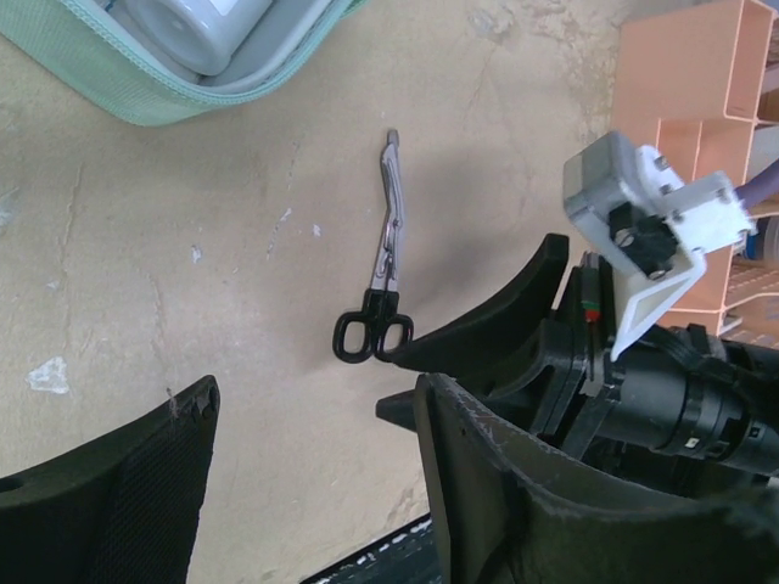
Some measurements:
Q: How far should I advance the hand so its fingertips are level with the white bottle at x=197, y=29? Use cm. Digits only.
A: 11.9
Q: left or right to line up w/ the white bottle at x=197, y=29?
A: left
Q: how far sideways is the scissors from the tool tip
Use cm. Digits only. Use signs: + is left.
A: -2.3
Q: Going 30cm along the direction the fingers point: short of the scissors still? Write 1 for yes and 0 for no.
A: 0
